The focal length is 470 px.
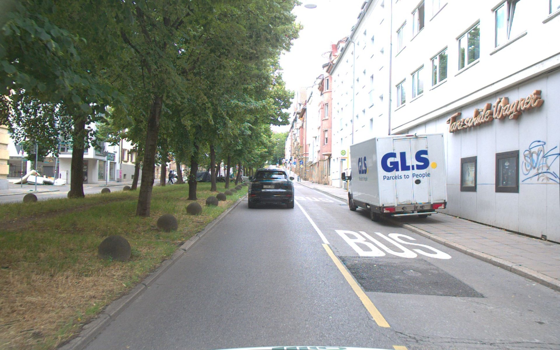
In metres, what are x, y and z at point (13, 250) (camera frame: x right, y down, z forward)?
(-4.03, 1.10, 6.99)

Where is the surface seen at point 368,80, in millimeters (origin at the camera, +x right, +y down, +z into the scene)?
(6144, -6385, 34575)

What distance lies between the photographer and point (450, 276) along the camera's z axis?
757 cm

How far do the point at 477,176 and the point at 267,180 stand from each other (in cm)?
795

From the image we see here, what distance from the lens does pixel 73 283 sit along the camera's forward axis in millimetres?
5736

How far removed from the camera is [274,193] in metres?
18.9

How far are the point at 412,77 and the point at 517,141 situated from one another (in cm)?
1035

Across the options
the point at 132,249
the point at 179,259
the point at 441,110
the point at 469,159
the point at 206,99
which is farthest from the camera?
the point at 441,110

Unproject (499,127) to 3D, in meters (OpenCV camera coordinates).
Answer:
(6.29, -1.24, 13.80)

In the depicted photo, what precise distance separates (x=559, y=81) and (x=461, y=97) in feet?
18.3

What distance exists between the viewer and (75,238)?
921cm

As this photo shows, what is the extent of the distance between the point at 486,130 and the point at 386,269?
8.50 meters

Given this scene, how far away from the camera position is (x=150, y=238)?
9.84 metres

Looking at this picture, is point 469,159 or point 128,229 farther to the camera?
point 469,159

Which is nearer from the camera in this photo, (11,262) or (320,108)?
(11,262)

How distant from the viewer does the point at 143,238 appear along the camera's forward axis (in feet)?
32.2

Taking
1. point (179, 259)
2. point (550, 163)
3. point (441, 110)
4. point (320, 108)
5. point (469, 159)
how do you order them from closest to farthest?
1. point (179, 259)
2. point (550, 163)
3. point (469, 159)
4. point (441, 110)
5. point (320, 108)

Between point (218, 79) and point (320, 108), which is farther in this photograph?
point (320, 108)

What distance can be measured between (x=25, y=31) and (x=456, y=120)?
15.5 m

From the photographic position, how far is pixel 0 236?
8016 millimetres

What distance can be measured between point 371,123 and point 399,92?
27.6ft

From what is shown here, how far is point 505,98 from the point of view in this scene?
13206 mm

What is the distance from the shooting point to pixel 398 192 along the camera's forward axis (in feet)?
49.1
